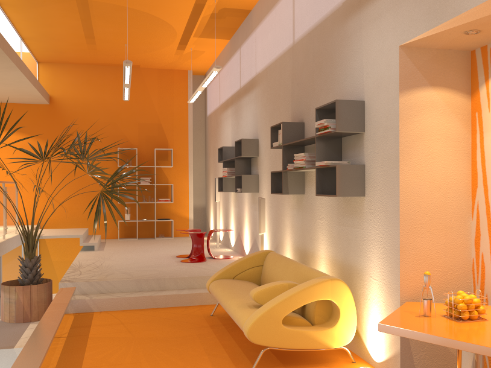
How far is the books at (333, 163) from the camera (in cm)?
459.2
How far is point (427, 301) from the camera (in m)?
3.363
